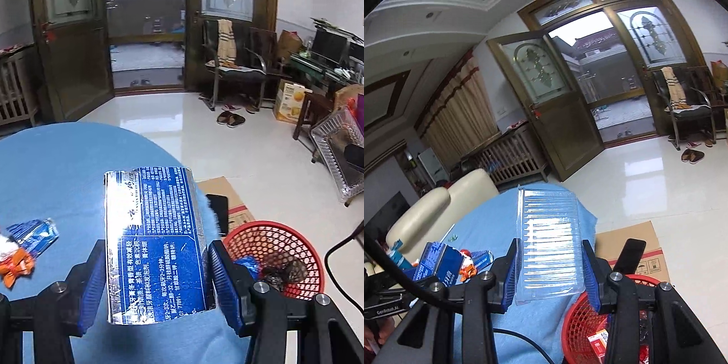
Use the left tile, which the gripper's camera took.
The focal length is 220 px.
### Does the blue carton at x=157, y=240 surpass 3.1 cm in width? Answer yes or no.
yes

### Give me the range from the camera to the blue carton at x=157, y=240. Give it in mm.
It's 113 mm away.

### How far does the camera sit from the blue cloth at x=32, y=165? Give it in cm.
The depth is 53.4 cm.

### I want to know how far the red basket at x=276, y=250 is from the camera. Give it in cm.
Approximately 44.9 cm.

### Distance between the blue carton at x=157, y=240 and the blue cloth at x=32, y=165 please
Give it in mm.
Just about 551 mm.

